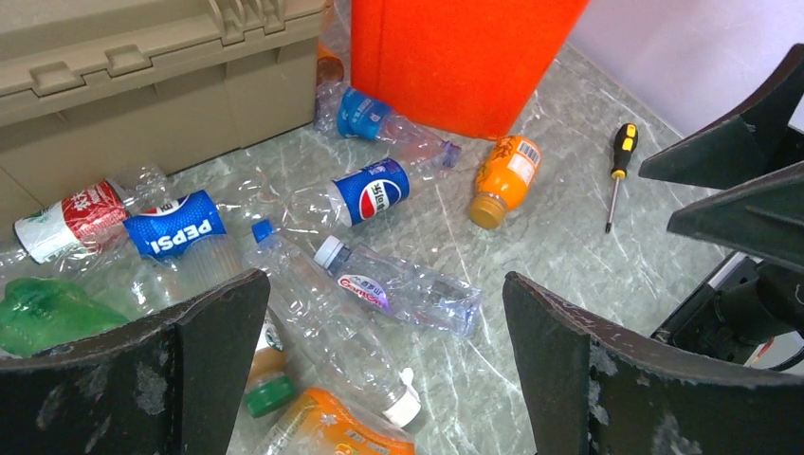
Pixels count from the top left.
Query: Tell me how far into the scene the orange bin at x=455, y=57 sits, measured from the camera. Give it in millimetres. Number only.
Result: 473
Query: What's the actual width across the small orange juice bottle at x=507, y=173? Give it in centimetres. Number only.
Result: 6.6
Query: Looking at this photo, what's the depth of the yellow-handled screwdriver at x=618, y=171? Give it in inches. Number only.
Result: 22.6
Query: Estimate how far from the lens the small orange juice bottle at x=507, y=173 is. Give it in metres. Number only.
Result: 0.481
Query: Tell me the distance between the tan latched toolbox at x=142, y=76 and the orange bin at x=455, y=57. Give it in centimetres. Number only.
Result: 31.8
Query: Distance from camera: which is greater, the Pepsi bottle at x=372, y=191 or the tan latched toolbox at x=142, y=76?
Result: Pepsi bottle
